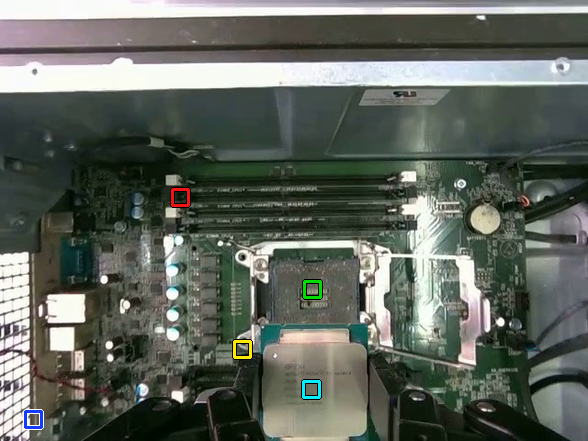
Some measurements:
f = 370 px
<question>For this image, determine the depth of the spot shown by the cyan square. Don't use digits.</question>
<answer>fifteen centimetres</answer>
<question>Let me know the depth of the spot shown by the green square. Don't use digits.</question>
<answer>twenty-four centimetres</answer>
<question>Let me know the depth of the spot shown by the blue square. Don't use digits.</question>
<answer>twenty centimetres</answer>
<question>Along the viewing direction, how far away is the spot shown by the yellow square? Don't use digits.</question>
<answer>twenty-four centimetres</answer>
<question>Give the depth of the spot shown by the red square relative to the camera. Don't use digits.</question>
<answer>twenty-three centimetres</answer>
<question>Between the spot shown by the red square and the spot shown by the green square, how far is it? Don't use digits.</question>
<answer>ten centimetres</answer>
